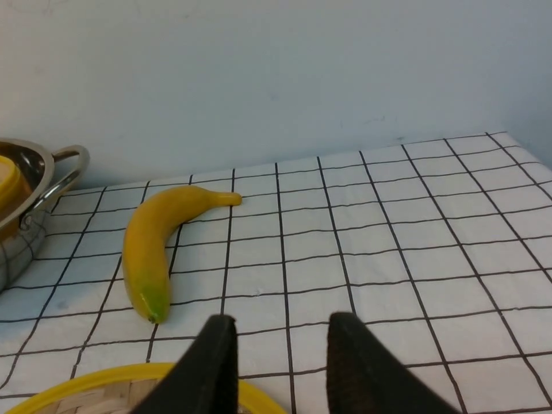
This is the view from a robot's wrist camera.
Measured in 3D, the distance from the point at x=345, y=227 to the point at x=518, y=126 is 23.9 centimeters.
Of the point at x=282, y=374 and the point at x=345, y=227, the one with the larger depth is the point at x=345, y=227.
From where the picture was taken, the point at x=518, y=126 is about 53.6 centimeters away.
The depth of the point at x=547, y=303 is 32.6 centimeters.
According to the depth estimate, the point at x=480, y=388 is 27.9 centimeters from the camera.
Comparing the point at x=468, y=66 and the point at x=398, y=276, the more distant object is the point at x=468, y=66.
